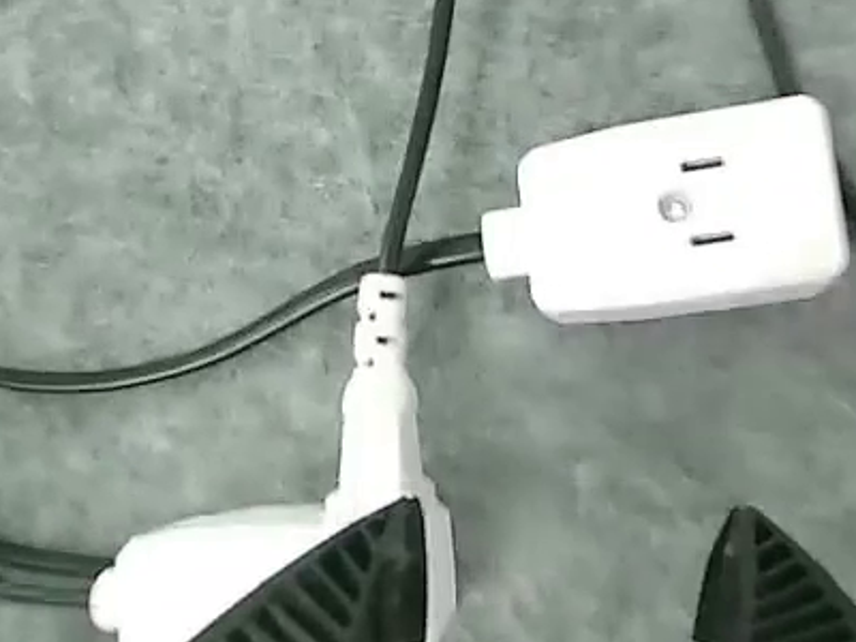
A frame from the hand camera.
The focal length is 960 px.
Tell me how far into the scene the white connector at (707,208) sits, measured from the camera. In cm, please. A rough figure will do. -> 15 cm
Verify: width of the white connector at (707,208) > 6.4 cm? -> no
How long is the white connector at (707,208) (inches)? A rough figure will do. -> 2 in
